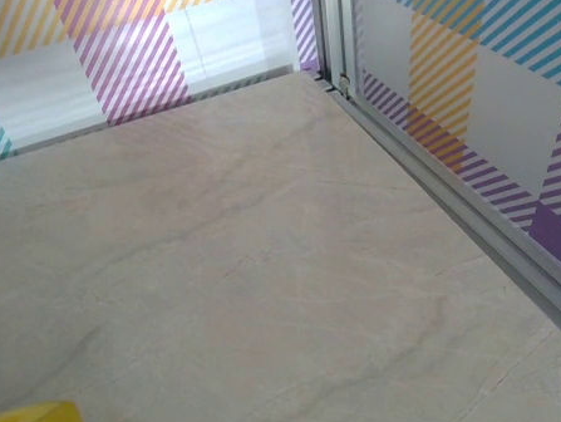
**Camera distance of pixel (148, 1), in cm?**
47.0 cm

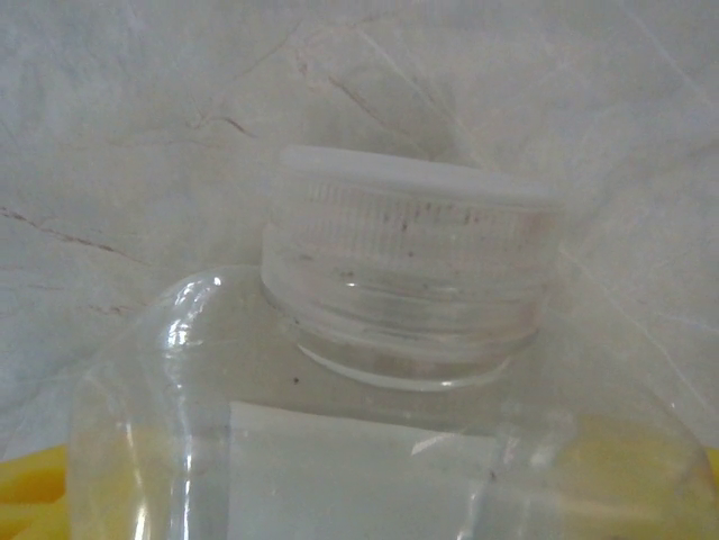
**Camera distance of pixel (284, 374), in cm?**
9.7 cm

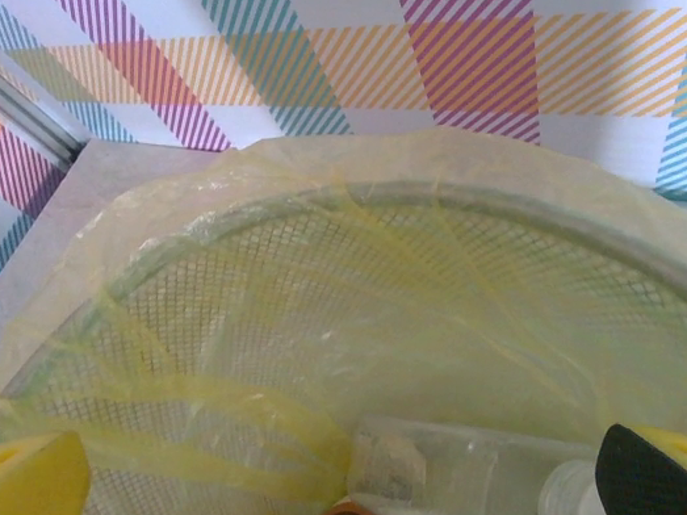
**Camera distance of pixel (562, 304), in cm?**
15.6 cm

